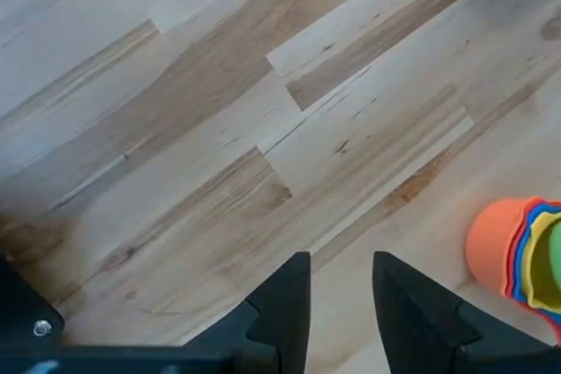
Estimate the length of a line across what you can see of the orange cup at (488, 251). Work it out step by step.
Physical size ≈ 6.9 cm
Edges: (479, 281), (506, 198)
Size in the image = sqrt((506 - 479)^2 + (281 - 198)^2) = 87 px
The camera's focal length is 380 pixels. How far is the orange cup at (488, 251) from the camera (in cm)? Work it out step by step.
Depth = focal length * physical size / size in the image = 380 * 6.9 / 87 = 30.1 cm
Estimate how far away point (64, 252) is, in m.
0.23
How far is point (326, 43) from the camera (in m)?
0.26
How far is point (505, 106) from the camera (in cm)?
30.7
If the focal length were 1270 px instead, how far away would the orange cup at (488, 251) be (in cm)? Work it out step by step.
Depth = focal length * physical size / size in the image = 1270 * 6.9 / 87 = 100.7 cm
